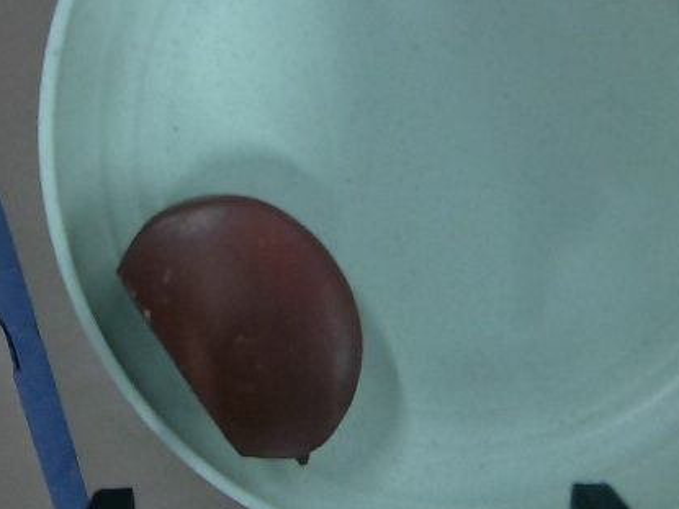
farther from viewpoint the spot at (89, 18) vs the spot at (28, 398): the spot at (28, 398)
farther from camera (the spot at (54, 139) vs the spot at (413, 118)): the spot at (413, 118)
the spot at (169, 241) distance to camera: 15.6 cm
